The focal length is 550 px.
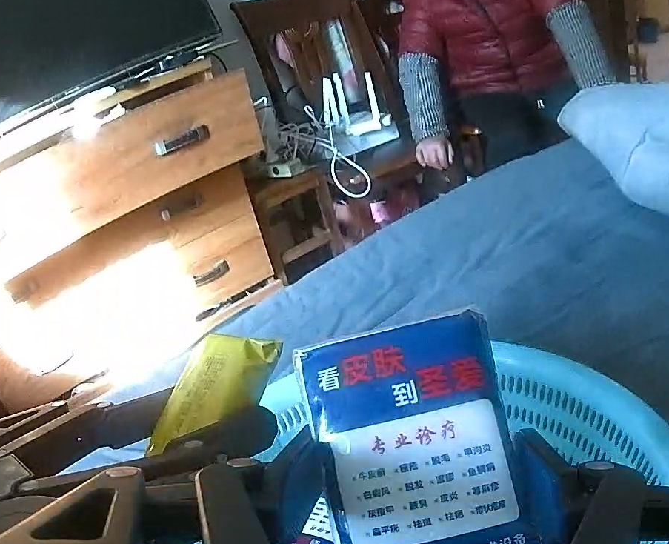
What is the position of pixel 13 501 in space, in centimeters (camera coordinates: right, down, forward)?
(-10.8, 7.0, 14.6)

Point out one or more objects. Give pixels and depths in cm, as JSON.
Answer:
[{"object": "blue tissue pack", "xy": [424, 459], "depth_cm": 12.3}]

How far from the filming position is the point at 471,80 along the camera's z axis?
5.016 feet

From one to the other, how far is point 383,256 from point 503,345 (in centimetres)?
42.2

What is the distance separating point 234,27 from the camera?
1619 millimetres

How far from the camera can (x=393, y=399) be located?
0.426 feet

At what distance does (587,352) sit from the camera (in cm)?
54.2

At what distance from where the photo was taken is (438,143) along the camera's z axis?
1491 mm

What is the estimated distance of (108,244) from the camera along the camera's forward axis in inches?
47.36

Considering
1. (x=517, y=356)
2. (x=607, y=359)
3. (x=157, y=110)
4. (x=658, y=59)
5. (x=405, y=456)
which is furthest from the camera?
(x=658, y=59)

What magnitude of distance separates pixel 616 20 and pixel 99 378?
8.698 feet

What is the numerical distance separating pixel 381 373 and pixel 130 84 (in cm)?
126.0

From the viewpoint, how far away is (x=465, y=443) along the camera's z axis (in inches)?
4.84

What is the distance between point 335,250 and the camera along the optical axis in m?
1.63

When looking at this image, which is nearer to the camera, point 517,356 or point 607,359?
point 517,356

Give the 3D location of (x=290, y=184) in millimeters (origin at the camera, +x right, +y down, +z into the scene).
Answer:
(-121, -234, 1462)

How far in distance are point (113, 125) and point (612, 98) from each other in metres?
0.97

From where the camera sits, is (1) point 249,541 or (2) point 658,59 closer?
(1) point 249,541
